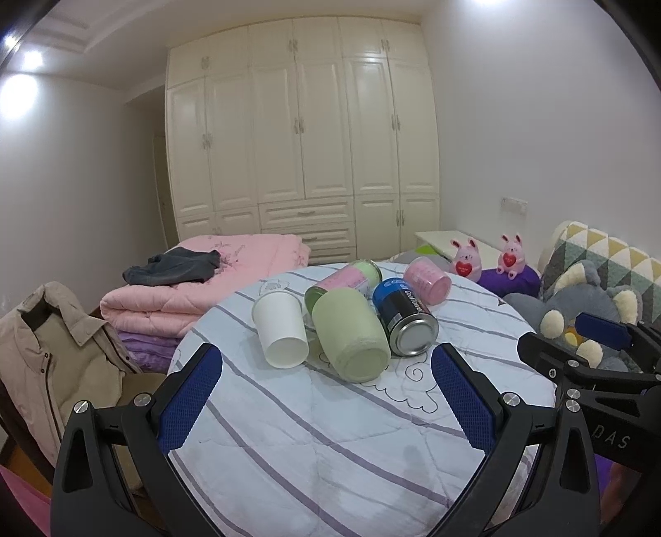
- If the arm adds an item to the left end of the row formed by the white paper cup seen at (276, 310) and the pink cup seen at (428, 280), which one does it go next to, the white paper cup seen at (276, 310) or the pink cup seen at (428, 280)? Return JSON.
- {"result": "the white paper cup"}
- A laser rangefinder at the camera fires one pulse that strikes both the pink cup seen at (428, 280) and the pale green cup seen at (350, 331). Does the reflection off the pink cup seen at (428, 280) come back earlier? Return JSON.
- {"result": "no"}
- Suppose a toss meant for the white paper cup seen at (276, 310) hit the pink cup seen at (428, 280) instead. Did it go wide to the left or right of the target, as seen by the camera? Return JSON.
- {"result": "right"}
